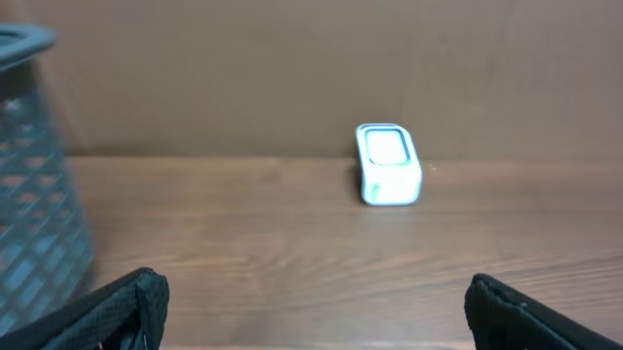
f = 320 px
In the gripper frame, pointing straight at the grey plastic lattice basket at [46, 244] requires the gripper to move down.
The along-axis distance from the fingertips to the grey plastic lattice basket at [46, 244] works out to 16.1 centimeters.
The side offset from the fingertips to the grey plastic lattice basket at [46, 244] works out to 24.7 centimeters to the left.
